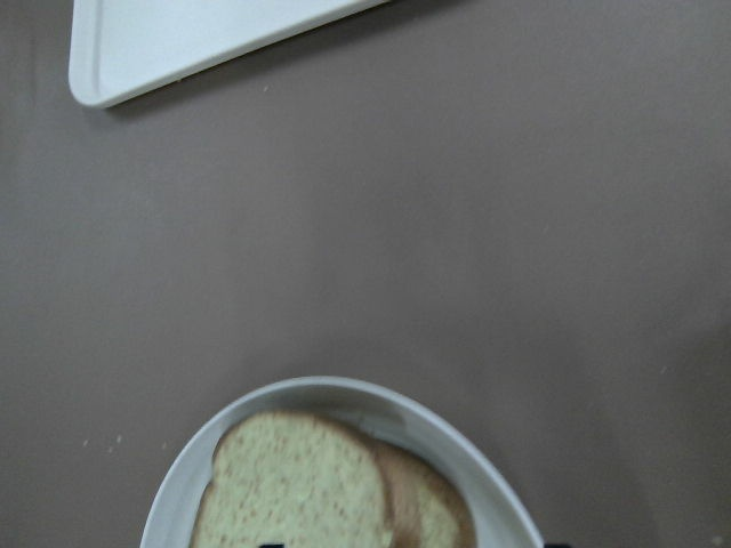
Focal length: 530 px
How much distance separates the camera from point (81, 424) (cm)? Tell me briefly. I'd say 32.4 cm.
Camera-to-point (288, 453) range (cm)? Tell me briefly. The camera is 20.8 cm from point (288, 453).
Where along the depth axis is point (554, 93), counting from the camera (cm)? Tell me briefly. That's 23.2 cm.
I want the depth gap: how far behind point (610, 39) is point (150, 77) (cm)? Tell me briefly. 10.5 cm more distance.
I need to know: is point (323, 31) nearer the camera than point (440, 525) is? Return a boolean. False
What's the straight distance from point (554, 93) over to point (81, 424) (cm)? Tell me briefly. My estimate is 32.3 cm.
